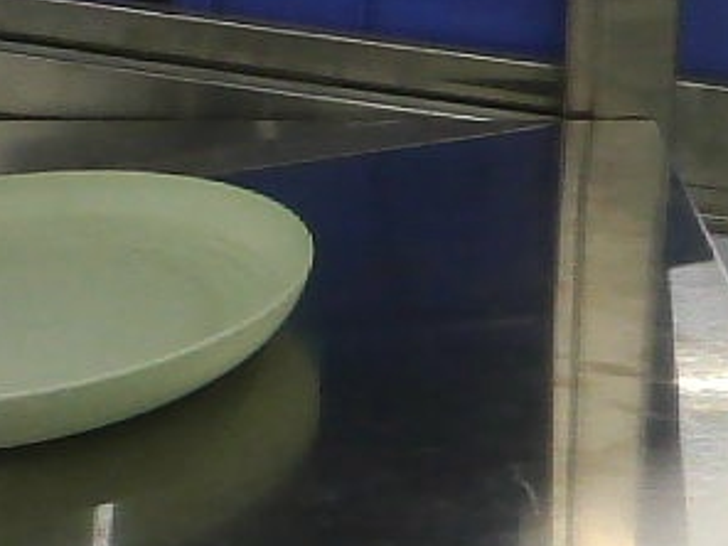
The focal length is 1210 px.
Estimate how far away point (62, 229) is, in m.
0.536
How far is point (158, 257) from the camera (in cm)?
51.9
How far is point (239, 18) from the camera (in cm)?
79.9
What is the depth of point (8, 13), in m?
0.783
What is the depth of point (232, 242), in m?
0.512
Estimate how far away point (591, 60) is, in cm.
72.5
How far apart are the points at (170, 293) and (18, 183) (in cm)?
11.1
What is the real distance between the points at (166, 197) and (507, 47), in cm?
33.7
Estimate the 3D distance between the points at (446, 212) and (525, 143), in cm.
7.5
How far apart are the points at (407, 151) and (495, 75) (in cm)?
7.6
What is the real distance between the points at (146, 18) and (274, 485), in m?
0.467
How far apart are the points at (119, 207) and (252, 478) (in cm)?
18.5
